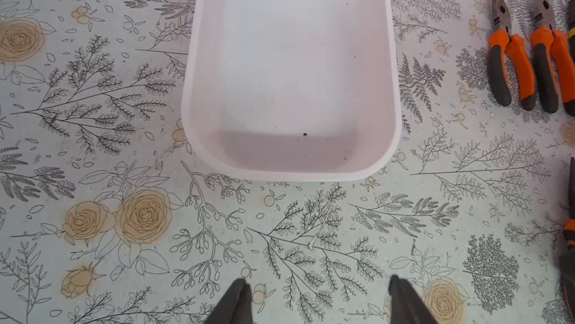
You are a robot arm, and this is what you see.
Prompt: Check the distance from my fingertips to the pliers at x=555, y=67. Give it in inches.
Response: about 15.9 inches

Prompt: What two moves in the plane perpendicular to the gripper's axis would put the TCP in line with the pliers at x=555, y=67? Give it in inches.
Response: right 10.9 inches; down 1.1 inches

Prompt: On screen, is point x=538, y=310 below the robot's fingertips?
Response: yes

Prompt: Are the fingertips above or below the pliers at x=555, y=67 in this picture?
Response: below

